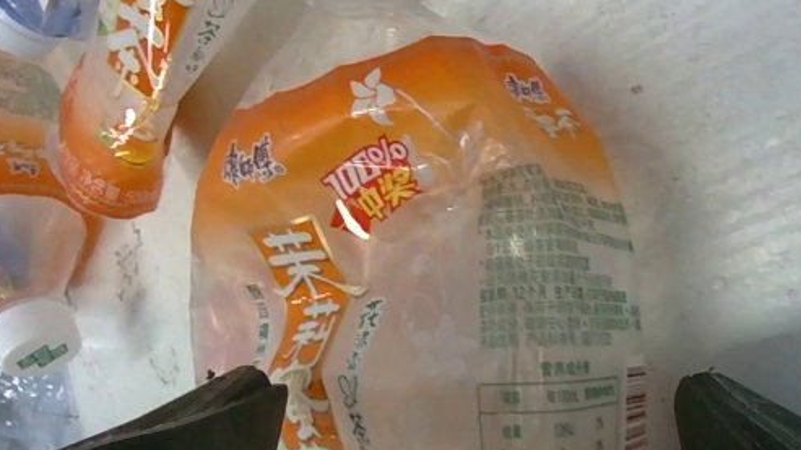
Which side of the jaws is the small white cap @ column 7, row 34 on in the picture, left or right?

Left.

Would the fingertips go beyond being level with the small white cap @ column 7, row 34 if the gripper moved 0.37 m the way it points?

Yes.

